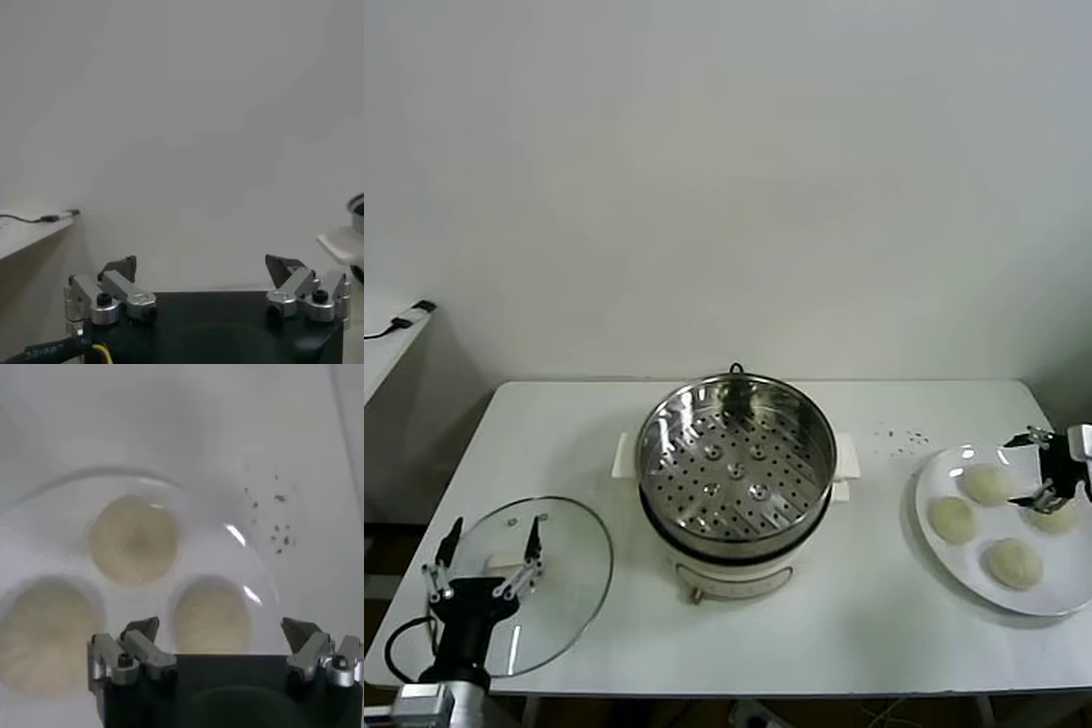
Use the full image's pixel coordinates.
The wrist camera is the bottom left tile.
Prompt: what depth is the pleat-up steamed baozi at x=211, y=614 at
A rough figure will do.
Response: 13 in

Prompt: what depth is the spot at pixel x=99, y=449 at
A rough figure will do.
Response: 13 in

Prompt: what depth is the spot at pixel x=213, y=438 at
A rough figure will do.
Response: 14 in

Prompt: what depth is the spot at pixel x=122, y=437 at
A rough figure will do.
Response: 13 in

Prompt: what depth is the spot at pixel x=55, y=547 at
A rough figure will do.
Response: 12 in

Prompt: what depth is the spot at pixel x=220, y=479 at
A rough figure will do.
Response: 14 in

